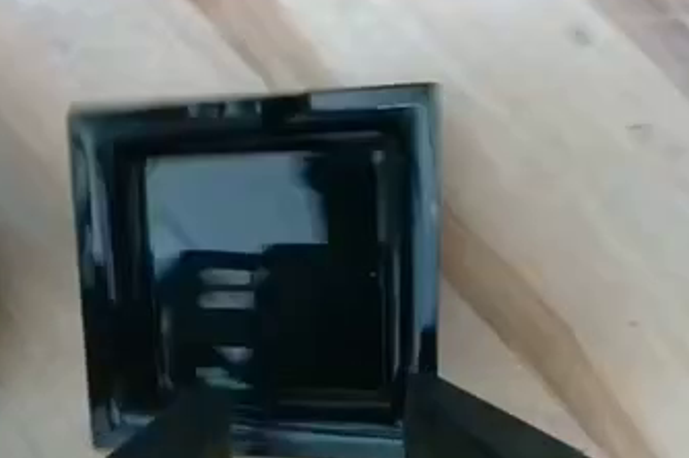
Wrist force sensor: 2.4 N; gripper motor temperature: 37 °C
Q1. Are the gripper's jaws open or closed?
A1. The jaws are open, with a gap between them.

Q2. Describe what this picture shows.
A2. A shiny, dark square object with a raised rim lies on a light wooden surface, with two dark gripper fingers reaching in from the bottom edge.

Q3. Tell me if the tool tip is pointed at the square plate at (256, 263) with no more than 4cm of miss.
A3. Yep

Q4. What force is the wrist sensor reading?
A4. The wrist force sensor reads 2.4 N.

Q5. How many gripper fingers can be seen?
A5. Two gripper fingers can be seen.

